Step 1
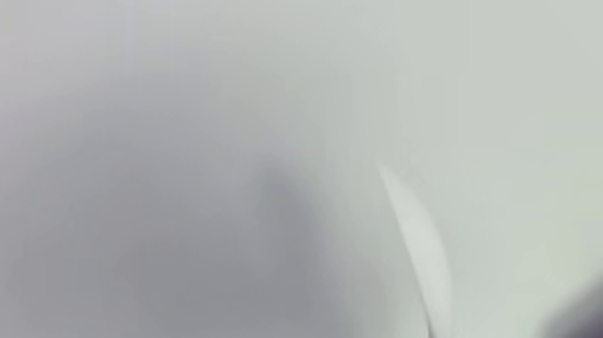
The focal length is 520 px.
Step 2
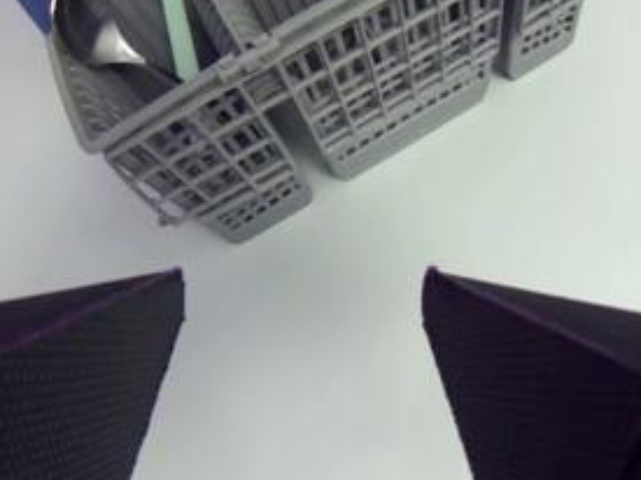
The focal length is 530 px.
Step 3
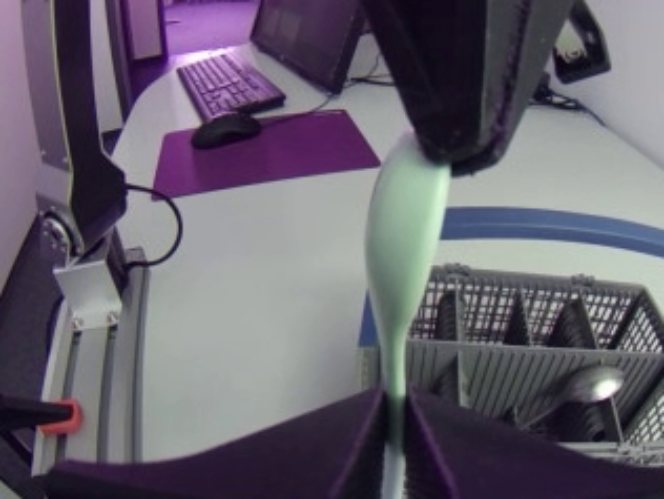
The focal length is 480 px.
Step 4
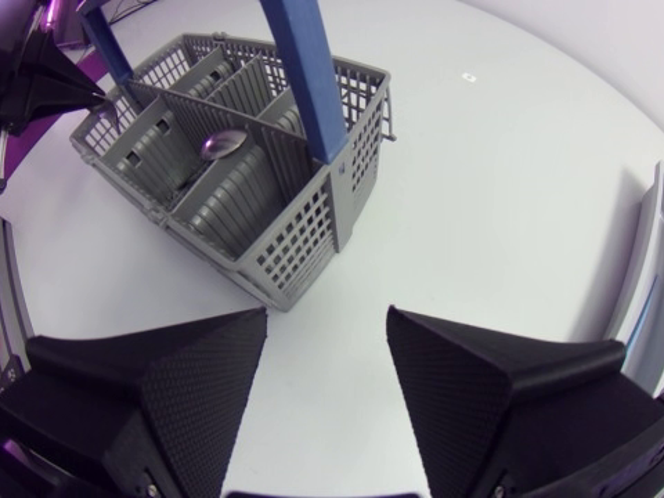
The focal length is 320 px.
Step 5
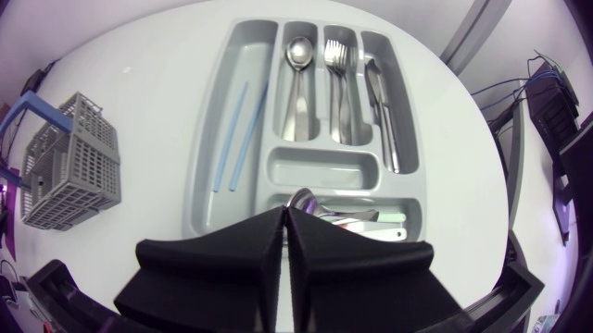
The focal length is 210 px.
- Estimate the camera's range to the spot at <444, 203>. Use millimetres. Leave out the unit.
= 250
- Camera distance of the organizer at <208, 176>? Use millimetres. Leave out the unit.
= 256
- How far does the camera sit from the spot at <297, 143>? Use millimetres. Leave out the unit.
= 233
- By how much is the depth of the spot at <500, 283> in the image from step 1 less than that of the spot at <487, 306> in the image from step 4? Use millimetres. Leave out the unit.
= 45
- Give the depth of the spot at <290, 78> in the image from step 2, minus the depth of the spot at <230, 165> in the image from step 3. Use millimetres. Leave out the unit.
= -564
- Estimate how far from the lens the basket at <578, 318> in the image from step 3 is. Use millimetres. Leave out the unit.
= 323
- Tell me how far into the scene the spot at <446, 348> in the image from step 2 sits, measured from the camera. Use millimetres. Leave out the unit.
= 107
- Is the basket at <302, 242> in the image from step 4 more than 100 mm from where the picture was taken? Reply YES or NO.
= YES.
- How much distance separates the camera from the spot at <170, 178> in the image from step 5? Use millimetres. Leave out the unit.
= 260
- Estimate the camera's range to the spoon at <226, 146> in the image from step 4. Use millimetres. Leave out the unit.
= 172
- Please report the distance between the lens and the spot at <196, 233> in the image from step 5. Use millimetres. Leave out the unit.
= 207
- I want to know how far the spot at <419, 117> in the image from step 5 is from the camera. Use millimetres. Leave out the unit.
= 306
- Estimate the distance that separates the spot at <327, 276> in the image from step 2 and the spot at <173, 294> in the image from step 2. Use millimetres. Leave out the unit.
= 139
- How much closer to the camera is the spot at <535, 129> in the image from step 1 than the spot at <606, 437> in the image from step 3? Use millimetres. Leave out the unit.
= 40
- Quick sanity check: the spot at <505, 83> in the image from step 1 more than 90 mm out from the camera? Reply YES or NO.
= YES.
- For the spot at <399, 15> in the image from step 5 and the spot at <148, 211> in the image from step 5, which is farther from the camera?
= spot at <399, 15> in the image from step 5
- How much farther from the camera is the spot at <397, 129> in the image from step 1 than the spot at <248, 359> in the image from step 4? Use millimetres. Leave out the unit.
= 106
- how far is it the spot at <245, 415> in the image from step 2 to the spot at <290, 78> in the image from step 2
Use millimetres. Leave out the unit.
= 152
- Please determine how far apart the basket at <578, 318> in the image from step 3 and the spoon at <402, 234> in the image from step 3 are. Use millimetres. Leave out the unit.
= 304
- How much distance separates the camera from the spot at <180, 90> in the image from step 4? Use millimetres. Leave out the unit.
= 210
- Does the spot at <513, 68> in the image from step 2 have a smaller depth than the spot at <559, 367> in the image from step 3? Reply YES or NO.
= YES.
